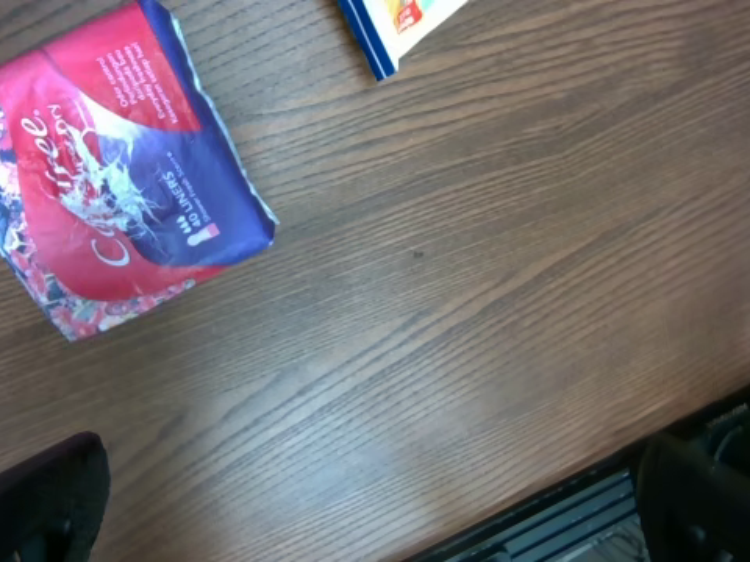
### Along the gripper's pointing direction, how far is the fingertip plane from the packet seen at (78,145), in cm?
The forward offset of the packet seen at (78,145) from the gripper's fingertips along the gripper's axis is 16.3 cm.

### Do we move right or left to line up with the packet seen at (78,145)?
In this image, the packet seen at (78,145) sits on the gripper's left.

